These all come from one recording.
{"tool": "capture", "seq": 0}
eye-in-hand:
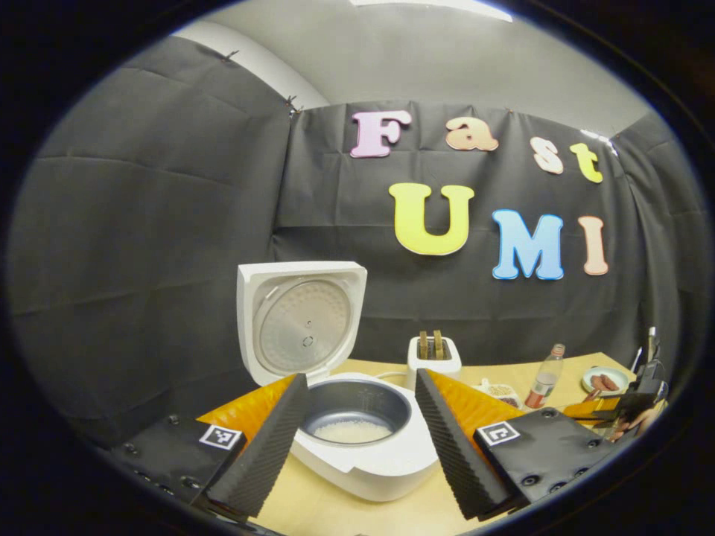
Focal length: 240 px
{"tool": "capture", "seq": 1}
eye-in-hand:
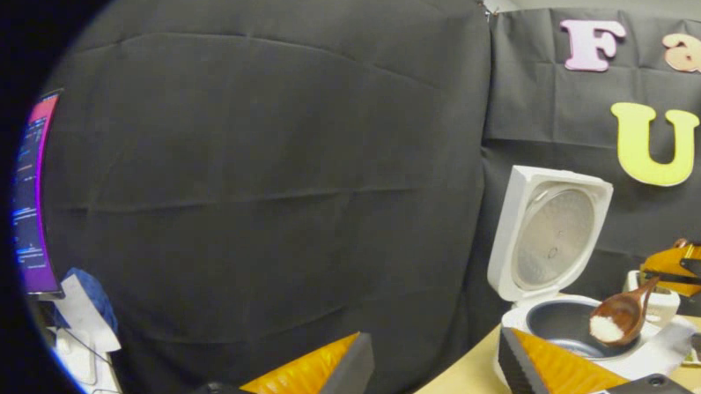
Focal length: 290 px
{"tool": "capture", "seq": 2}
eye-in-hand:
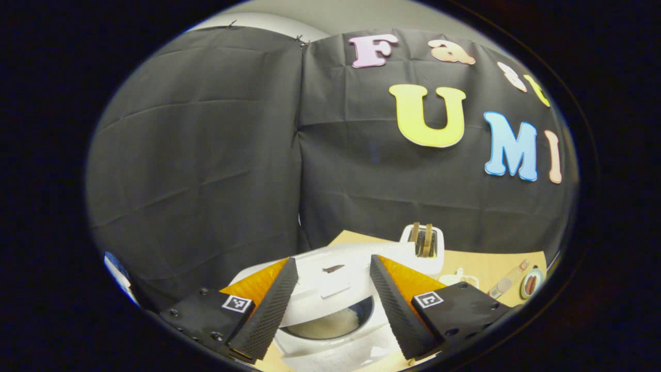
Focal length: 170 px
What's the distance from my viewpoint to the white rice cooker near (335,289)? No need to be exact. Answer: 5 in
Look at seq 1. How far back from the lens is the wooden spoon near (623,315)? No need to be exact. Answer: 7 in
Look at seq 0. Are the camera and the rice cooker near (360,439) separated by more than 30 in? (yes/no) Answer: No
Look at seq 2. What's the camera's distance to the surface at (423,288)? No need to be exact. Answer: 3 in
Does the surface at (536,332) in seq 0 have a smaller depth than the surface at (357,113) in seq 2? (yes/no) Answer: No
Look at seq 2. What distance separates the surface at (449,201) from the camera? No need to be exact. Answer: 21 in
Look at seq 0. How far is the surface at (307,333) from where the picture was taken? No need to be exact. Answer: 16 in
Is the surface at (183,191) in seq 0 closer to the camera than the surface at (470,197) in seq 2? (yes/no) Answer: No
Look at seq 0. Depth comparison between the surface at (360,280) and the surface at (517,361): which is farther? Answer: The surface at (517,361)
